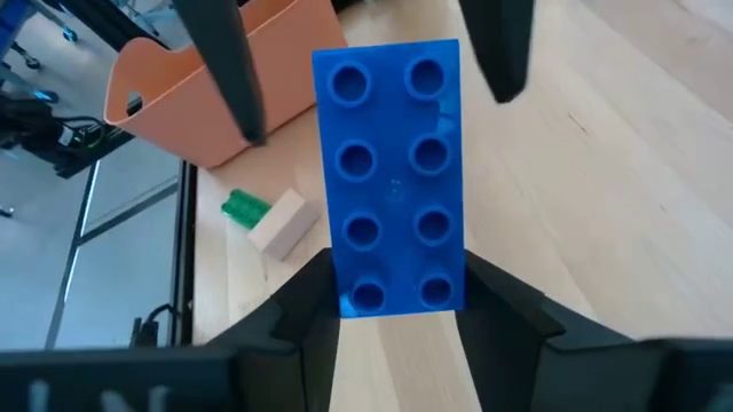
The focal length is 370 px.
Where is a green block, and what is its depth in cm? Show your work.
Pixel: (245, 207)
Endpoints: (236, 221), (253, 195)
Size in pixels = √((253 − 236)² + (221 − 195)²) = 31 px
Actual size ≈ 3.1 cm
Depth = focal length × actual size ÷ size in pixels = 370 × 3.1 ÷ 31 = 37.0 cm
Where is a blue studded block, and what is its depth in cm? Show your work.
Pixel: (387, 86)
Endpoints: (385, 46), (407, 313)
Size in pixels = √((407 − 385)² + (313 − 46)²) = 268 px
Actual size ≈ 6.1 cm
Depth = focal length × actual size ÷ size in pixels = 370 × 6.1 ÷ 268 = 8.4 cm
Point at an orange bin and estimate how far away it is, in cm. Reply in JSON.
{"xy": [184, 120], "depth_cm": 38.1}
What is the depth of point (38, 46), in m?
3.696
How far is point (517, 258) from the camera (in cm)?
26.2
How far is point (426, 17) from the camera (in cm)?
42.9
